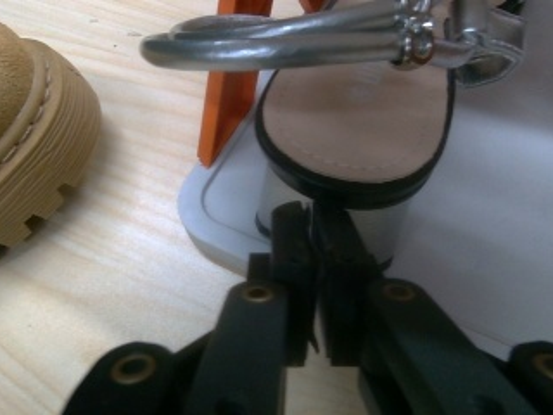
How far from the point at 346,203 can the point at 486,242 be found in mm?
77

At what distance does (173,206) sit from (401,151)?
9.9cm

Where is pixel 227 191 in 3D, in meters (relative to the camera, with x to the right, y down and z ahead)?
(-0.019, -0.006, 0.147)

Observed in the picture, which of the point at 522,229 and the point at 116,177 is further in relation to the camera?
the point at 116,177

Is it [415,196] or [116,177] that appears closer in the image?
[415,196]

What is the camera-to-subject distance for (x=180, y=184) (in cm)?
16.2

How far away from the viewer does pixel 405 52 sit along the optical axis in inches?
2.90

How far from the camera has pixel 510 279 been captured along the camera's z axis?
0.406 ft

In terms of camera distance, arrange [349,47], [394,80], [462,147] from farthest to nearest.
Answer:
[462,147] → [394,80] → [349,47]

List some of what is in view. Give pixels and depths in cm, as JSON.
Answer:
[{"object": "silver heeled sandal", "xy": [356, 111], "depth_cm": 10.0}]

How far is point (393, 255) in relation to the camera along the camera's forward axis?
130 millimetres

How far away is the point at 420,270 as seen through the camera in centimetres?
12.8

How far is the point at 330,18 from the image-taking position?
0.064 metres

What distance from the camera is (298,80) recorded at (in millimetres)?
94

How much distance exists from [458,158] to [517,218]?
1.23 inches

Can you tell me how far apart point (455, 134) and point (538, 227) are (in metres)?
0.048

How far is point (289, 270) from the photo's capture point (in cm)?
7.7

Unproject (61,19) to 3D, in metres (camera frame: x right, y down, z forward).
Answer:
(-0.133, -0.116, 0.228)
